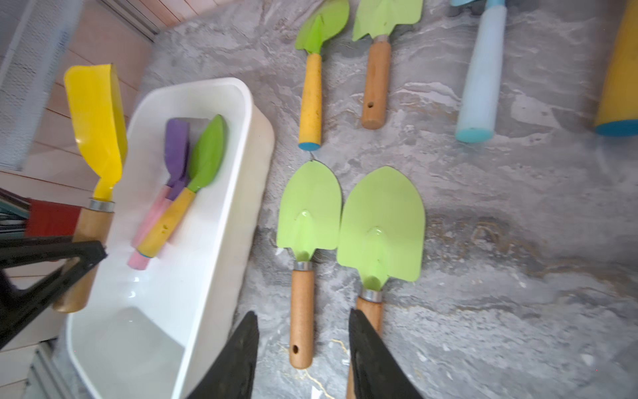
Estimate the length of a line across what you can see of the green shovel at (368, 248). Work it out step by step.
Physical span: about 7.3 cm
Opposite edges: (338, 245), (422, 255)
Span in pixels = sqrt((422 - 338)^2 + (255 - 245)^2) = 85 px
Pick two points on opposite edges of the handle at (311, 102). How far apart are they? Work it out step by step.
Physical span: about 10.4 cm
Opposite edges: (309, 150), (314, 53)
Span in pixels = sqrt((314 - 309)^2 + (150 - 53)^2) = 97 px
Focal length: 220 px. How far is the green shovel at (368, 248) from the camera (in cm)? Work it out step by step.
Depth = focal length * physical span / span in pixels = 220 * 7.3 / 85 = 18.9 cm
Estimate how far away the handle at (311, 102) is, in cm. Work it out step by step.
Depth = focal length * physical span / span in pixels = 220 * 10.4 / 97 = 23.6 cm
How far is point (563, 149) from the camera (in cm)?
16.4
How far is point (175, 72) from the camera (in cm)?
45.3
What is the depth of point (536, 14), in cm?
18.8
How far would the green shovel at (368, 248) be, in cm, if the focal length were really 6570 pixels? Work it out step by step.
Depth = focal length * physical span / span in pixels = 6570 * 7.3 / 85 = 564.2 cm
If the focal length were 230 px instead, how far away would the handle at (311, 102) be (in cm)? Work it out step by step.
Depth = focal length * physical span / span in pixels = 230 * 10.4 / 97 = 24.7 cm
